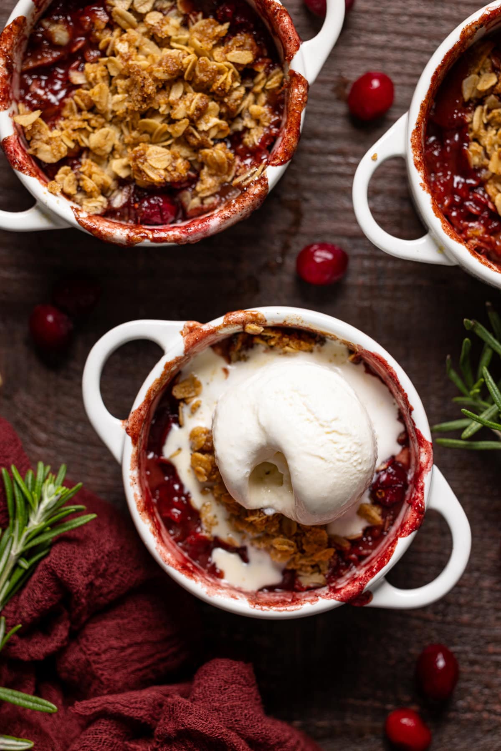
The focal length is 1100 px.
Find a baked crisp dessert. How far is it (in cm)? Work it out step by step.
Pixel: (266, 526)
Edges: (189, 364), (351, 569)
Size in pixels = √((351 − 189)² + (569 − 364)²) = 261 px
Real size ≈ 8.5 cm
Distance = focal length × real size ÷ size in pixels = 1100 × 8.5 ÷ 261 = 35.8 cm
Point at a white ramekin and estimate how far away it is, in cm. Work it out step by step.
Pixel: (170, 553)
Edges: (92, 352), (458, 578)
Size in pixels = √((458 − 92)² + (578 − 352)²) = 430 px
Real size ≈ 13.5 cm
Distance = focal length × real size ÷ size in pixels = 1100 × 13.5 ÷ 430 = 34.5 cm
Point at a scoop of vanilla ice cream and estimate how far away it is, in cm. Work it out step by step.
Pixel: (295, 442)
Edges: (226, 390), (361, 494)
Size in pixels = √((361 − 226)² + (494 − 390)²) = 170 px
Real size ≈ 5.2 cm
Distance = focal length × real size ÷ size in pixels = 1100 × 5.2 ÷ 170 = 33.6 cm
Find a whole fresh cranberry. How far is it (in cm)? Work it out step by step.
Pixel: (437, 672)
Edges: (435, 644), (439, 701)
Size in pixels = √((439 − 435)² + (701 − 644)²) = 57 px
Real size ≈ 1.9 cm
Distance = focal length × real size ÷ size in pixels = 1100 × 1.9 ÷ 57 = 36.7 cm
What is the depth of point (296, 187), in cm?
38.1
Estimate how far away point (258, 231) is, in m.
0.382
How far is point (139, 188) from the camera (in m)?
0.362
